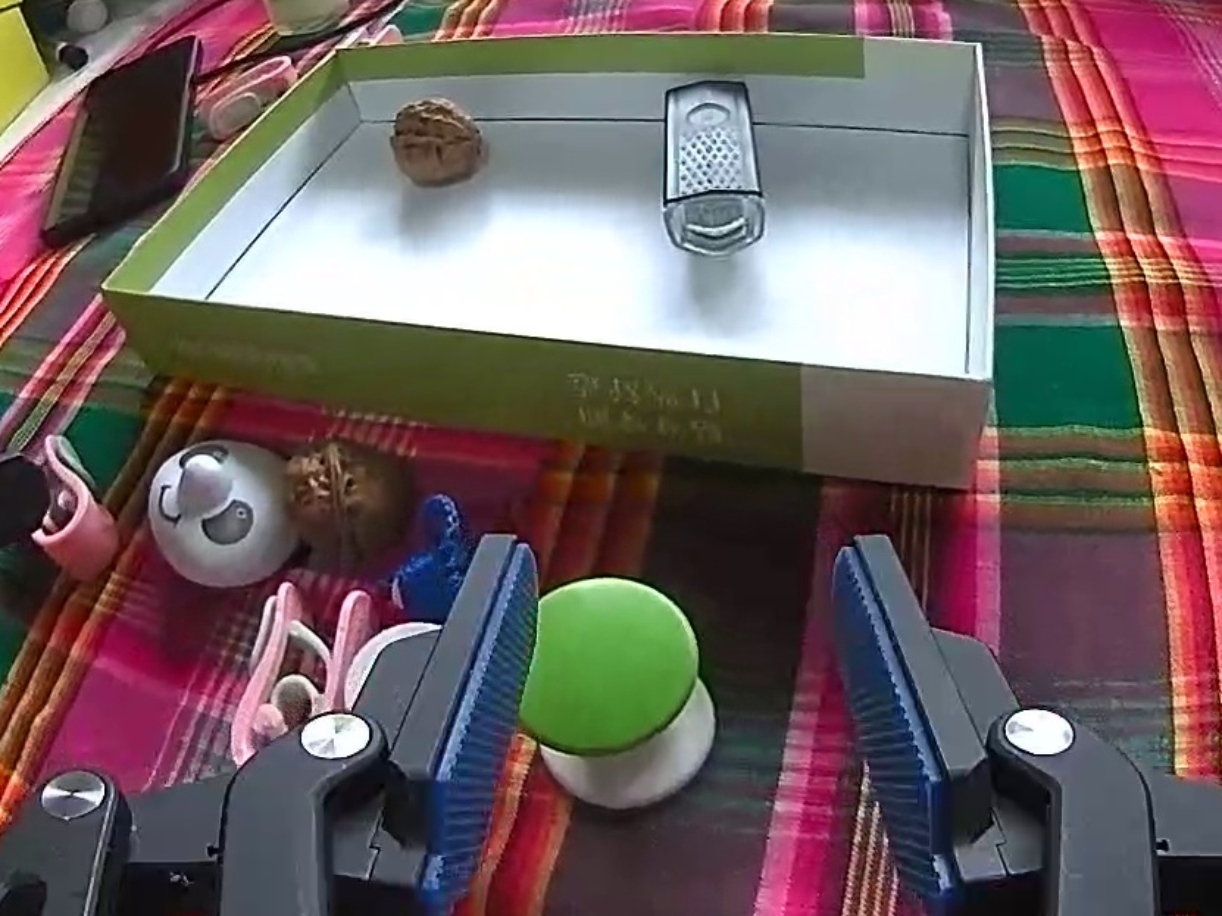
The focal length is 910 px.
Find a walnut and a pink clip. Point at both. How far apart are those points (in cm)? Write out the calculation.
Walnut: at (433, 141), depth ~ 28.6 cm
Pink clip: at (81, 540), depth ~ 19.2 cm
Difference across the image ~ 13.7 cm
Depth difference = 28.6 - 19.2 = 9.4 cm
Distance = sqrt(difference across the image**2 + depth difference**2) = sqrt(13.7**2 + 9.4**2) = 16.6 cm
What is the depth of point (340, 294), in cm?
26.6
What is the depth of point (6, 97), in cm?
45.1
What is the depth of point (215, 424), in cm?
23.3
